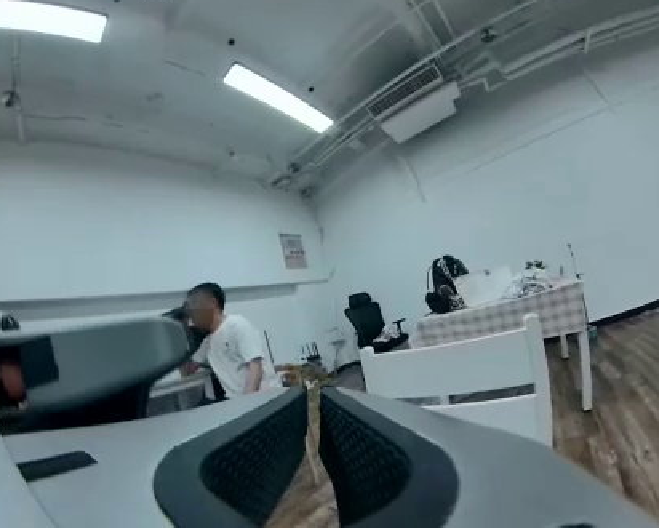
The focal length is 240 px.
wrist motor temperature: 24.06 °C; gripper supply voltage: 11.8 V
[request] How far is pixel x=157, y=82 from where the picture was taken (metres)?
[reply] approximately 1.64 meters
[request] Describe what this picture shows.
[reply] A gripper with two dark textured fingers points into a white-walled room where a person in a white T-shirt is near the left, with a white chair, a black office chair and a cloth-covered table holding a black bag to the right.
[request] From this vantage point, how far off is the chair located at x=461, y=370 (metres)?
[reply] approximately 0.40 meters
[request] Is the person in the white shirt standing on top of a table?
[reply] No, the person in the white shirt is not on top of a table.
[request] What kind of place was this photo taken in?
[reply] It was taken in an indoor room with white walls, exposed ceiling pipes and a wood-look floor.
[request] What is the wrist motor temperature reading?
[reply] 24.06 °C
